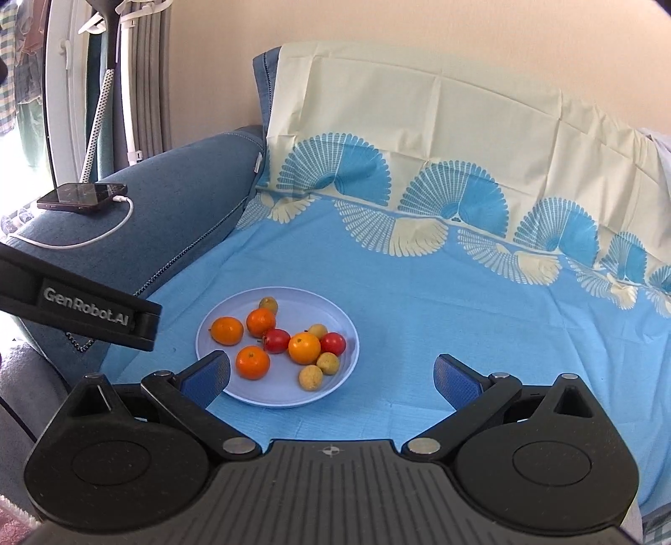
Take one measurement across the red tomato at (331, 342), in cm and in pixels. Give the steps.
Physical span: about 3.0 cm
Endpoints: (320, 340), (345, 346)
Span in the image = sqrt((345 - 320)^2 + (346 - 340)^2) = 26 px
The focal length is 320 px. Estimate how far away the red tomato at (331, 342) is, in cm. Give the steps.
Distance from the camera = focal length * physical span / span in the image = 320 * 3.0 / 26 = 36.9 cm
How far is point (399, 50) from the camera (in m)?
0.57
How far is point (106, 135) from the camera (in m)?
0.65
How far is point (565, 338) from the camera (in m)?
0.42
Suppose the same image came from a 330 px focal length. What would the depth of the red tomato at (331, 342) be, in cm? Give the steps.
Distance from the camera = focal length * physical span / span in the image = 330 * 3.0 / 26 = 38.1 cm
